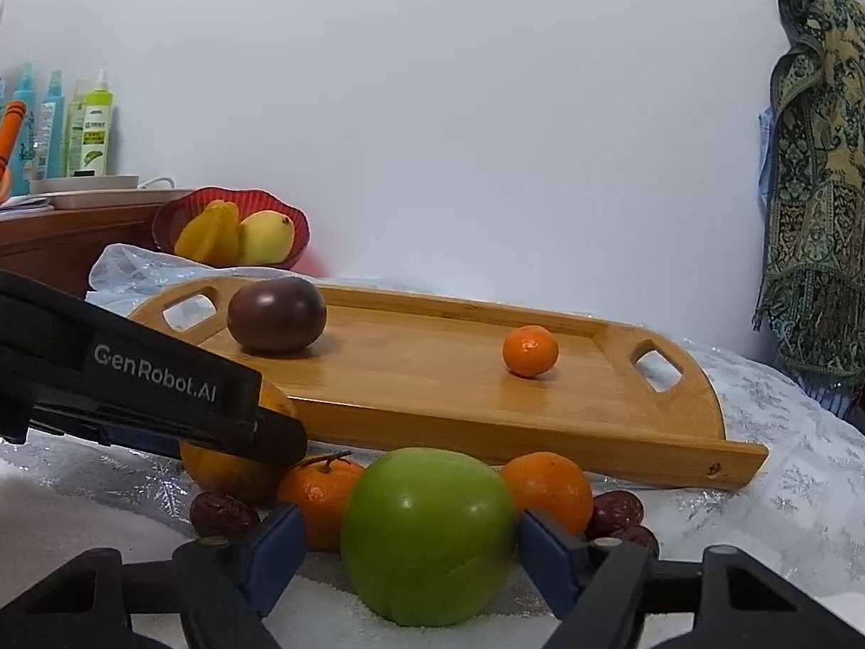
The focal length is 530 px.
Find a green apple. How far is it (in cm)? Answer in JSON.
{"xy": [430, 518], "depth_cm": 12.9}
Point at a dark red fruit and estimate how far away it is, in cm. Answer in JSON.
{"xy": [619, 509], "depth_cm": 19.8}
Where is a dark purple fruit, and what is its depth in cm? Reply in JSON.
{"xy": [272, 317], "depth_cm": 32.0}
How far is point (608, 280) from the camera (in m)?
0.767
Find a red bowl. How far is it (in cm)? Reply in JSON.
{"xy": [174, 214], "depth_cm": 66.2}
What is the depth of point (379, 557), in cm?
13.4
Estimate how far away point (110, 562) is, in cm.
7.9
